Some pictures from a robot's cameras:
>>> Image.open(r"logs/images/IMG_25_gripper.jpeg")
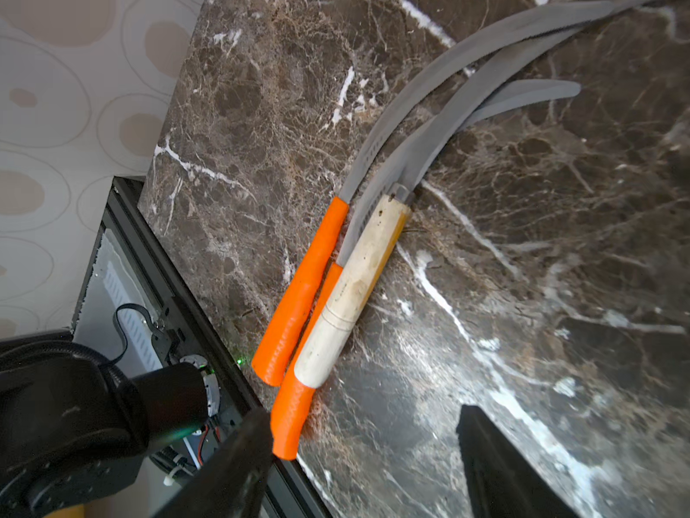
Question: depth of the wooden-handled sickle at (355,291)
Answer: 0.181 metres

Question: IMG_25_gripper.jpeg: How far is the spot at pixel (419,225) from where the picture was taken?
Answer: 0.185 metres

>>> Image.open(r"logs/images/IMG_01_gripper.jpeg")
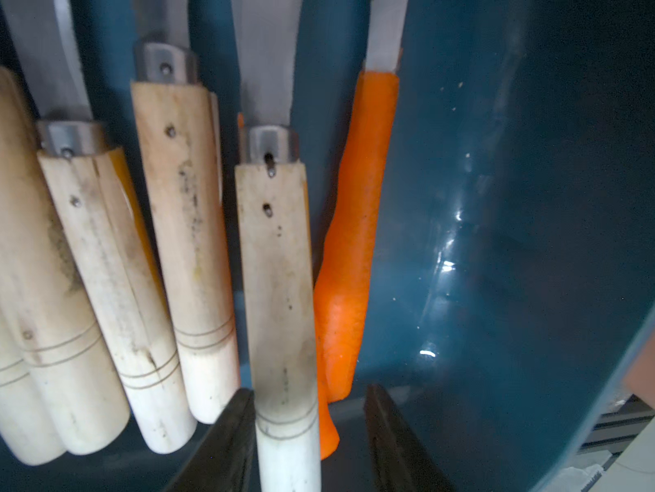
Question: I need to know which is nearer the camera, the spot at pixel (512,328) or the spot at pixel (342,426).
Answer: The spot at pixel (512,328)

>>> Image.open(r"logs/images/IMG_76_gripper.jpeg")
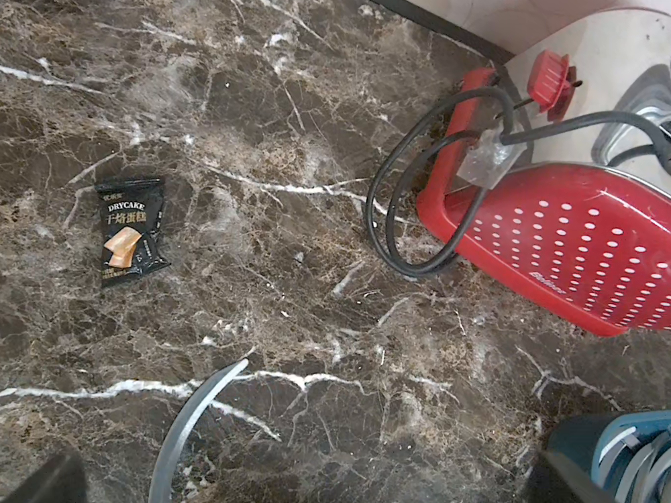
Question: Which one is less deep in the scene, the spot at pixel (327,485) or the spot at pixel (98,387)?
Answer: The spot at pixel (98,387)

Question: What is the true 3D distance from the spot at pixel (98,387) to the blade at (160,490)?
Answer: 0.087 metres

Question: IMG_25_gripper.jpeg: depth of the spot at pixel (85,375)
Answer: 0.228 metres

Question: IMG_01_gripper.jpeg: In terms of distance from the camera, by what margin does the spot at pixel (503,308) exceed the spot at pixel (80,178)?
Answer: 0.057 metres

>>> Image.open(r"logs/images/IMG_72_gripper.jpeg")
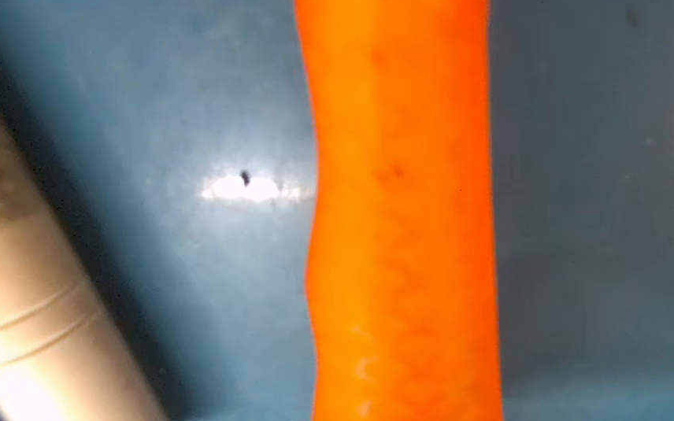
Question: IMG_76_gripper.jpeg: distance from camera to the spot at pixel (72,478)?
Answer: 0.090 metres

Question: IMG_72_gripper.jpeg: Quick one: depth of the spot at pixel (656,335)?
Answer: 0.096 metres

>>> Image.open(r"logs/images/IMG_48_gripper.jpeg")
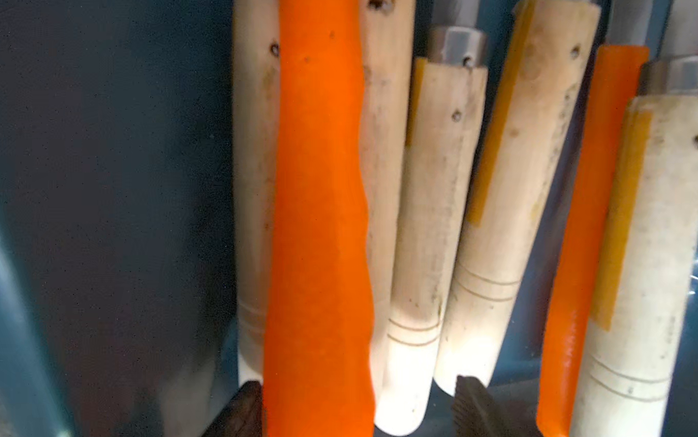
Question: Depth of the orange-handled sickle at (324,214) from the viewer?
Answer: 0.073 metres

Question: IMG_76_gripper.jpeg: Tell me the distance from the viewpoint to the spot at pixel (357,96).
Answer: 0.455 metres

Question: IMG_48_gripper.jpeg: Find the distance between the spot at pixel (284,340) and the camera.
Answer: 0.076 metres

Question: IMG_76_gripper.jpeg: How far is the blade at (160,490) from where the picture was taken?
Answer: 0.345 metres

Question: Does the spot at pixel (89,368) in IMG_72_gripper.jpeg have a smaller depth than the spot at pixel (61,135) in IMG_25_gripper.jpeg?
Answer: Yes

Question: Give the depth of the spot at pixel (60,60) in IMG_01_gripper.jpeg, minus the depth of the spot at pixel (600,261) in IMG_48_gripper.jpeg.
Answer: -0.039 metres

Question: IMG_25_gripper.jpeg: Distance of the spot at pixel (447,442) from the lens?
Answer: 0.175 metres

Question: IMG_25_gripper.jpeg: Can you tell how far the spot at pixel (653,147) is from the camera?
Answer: 0.122 metres

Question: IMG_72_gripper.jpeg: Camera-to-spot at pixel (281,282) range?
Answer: 0.111 metres

